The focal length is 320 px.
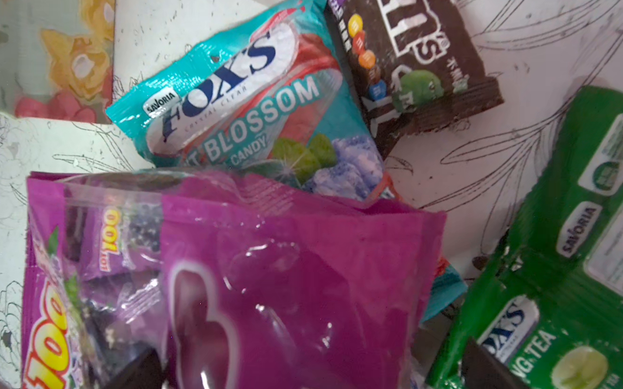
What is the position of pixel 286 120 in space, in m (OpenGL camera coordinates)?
(-0.011, 0.030, -0.138)

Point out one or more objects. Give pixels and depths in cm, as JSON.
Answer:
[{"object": "green-and-yellow bag", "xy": [601, 302], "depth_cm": 11.2}]

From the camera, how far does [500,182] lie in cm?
14.8

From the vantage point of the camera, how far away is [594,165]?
0.403ft

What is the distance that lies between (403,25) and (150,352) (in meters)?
0.146

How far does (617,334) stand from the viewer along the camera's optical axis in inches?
4.28

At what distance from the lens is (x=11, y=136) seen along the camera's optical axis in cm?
25.2

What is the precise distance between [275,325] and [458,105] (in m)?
0.116

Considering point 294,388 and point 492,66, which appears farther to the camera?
point 492,66

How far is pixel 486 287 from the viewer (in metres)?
0.140

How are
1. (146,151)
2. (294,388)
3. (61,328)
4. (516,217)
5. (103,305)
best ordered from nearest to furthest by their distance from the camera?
(294,388) → (103,305) → (61,328) → (516,217) → (146,151)

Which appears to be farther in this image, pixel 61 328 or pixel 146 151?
pixel 146 151

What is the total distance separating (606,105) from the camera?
12.3 centimetres

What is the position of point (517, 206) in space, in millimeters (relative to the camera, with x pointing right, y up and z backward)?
(95, -5, -147)

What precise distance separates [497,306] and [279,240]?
0.353 feet

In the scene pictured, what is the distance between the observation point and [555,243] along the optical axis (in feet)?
0.416

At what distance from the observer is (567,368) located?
114mm

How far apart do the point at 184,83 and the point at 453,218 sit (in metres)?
0.156
